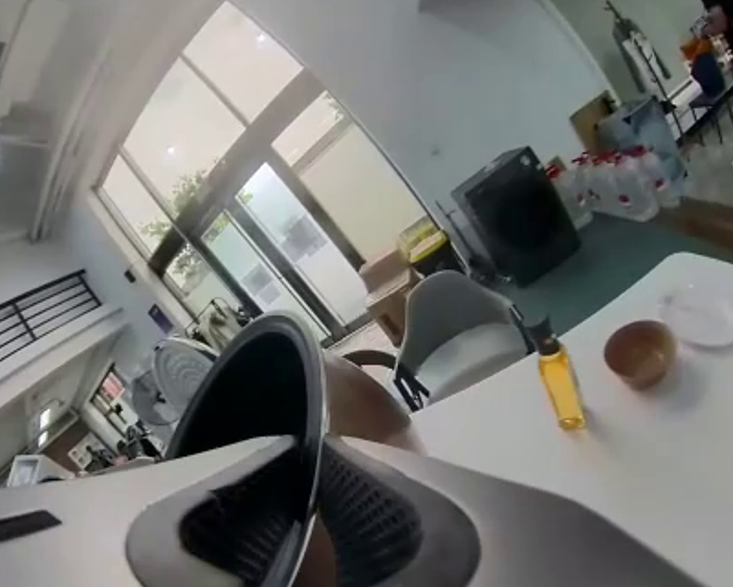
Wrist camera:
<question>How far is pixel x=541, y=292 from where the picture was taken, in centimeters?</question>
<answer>Depth: 206.3 centimeters.</answer>
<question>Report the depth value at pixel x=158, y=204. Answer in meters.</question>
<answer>It's 3.667 meters away.</answer>
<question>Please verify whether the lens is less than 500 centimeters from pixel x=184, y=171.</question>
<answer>yes</answer>
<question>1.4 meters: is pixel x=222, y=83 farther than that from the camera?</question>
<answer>yes</answer>
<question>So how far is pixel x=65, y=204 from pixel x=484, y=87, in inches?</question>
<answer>About 279.1 inches apart.</answer>
